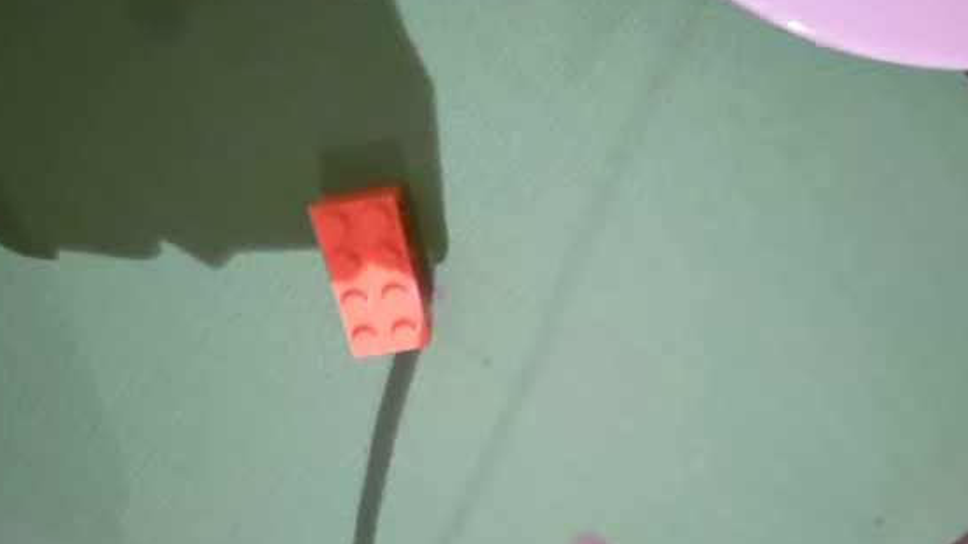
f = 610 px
real length of the block at <363, 233>? Report lengths in cm.
I'd say 3.2cm.

Width across the block at <363, 233>, please. Report lengths in cm.
About 1.6cm, judging by the image.

